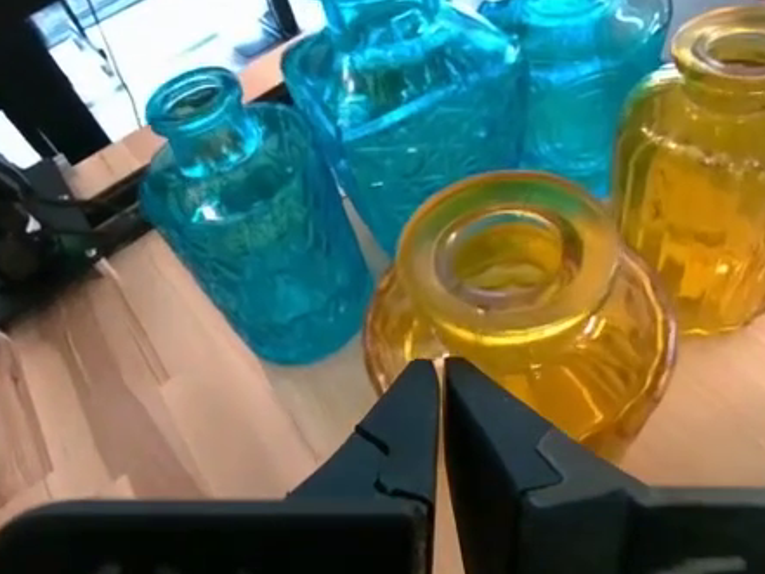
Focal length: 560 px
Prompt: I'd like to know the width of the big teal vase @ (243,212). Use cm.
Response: 5.5

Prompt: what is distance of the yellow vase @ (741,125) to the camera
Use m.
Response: 0.143

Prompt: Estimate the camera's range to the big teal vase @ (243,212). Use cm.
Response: 17.2

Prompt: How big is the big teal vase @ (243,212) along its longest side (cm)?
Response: 11.3

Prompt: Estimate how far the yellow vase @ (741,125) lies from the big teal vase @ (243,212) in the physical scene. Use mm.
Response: 139

